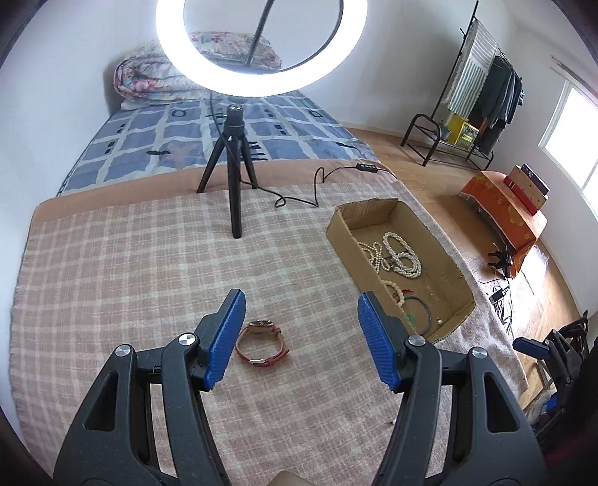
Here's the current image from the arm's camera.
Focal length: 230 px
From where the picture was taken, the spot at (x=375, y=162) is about 67.1 centimeters away.
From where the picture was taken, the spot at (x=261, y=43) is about 70.5 centimeters away.
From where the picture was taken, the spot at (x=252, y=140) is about 63.7 centimeters away.
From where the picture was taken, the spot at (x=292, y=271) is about 34.4 centimeters away.
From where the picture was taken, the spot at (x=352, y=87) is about 149.4 centimeters away.
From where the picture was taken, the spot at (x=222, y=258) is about 33.3 centimeters away.
